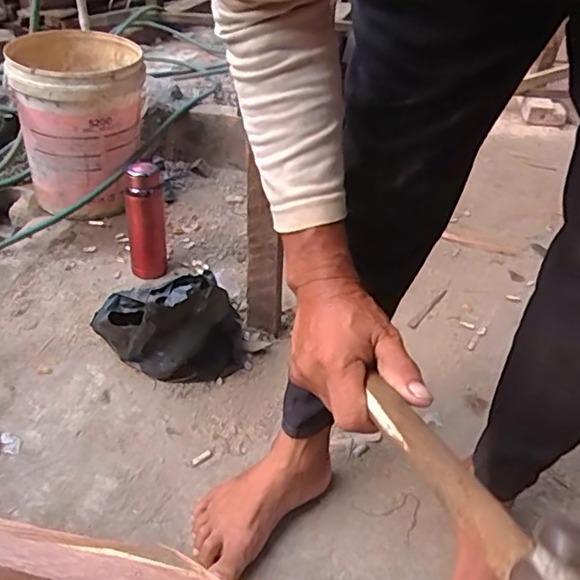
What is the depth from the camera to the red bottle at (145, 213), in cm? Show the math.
Edges: (142, 161), (148, 279)
Actual span parallel to the image plane ≈ 24.2 cm
Span in pixels = √((148 - 142)² + (279 - 161)²) = 118 px
Focal length ≈ 540 px
Depth = focal length · actual span / span in pixels = 540 · 24.2 / 118 = 110.7 cm
